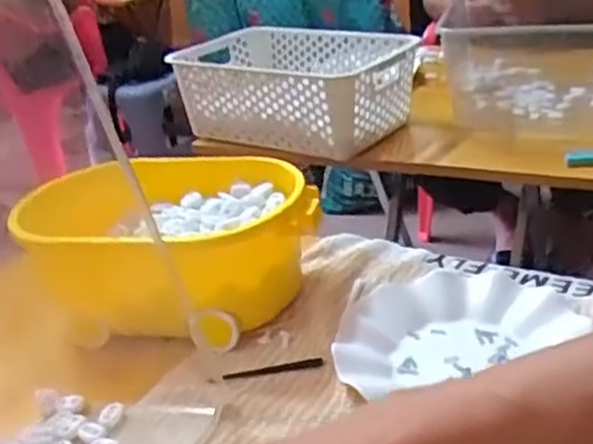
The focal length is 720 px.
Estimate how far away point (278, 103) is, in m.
0.950
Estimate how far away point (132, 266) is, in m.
0.553
